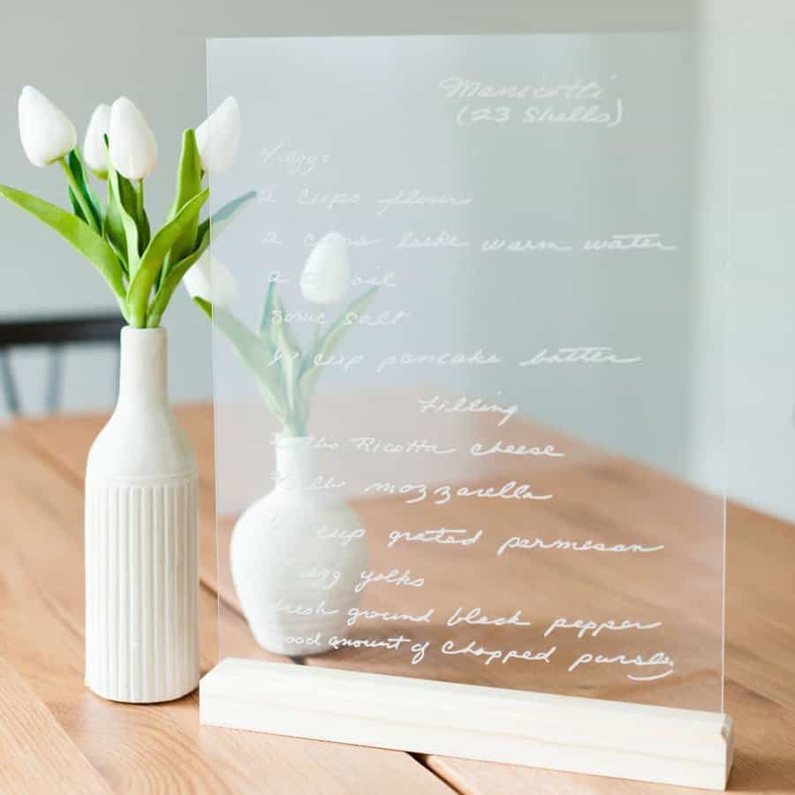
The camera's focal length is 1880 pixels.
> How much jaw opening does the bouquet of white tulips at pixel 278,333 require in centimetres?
8.8 cm.
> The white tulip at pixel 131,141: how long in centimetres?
3.6 cm.
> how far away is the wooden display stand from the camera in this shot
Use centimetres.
79.0 cm.
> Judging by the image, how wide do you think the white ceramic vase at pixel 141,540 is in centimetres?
5.0 cm.
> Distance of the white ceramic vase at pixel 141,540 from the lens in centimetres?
83.2 cm.
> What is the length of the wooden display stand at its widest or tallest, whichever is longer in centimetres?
22.3 cm.
